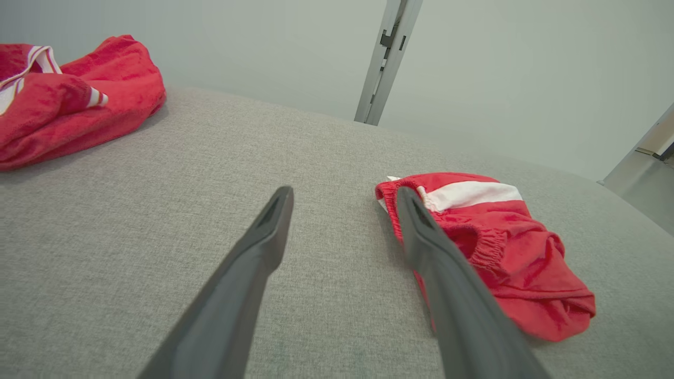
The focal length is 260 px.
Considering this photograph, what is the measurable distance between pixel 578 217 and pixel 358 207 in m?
0.345

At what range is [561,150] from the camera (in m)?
0.854

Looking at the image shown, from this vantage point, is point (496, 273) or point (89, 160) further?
point (89, 160)

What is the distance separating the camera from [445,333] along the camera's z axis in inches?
2.48

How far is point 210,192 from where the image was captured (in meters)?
0.226

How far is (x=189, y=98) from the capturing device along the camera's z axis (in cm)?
37.2

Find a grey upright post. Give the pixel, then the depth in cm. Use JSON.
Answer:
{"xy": [384, 58], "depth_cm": 67.9}

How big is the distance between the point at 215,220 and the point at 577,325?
0.961 ft

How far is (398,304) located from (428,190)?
0.365ft

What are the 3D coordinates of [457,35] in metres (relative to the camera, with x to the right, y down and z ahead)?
(0.309, -0.372, 0.642)

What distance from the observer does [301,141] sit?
0.331m

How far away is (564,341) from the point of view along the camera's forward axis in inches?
7.66

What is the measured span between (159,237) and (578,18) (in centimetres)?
99.1

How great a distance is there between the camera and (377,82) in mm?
709

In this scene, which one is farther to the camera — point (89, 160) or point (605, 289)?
point (605, 289)

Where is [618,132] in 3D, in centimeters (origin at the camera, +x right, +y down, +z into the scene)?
(96.4, -16.2, 82.0)

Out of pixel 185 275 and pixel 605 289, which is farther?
pixel 605 289

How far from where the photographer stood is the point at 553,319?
0.184m
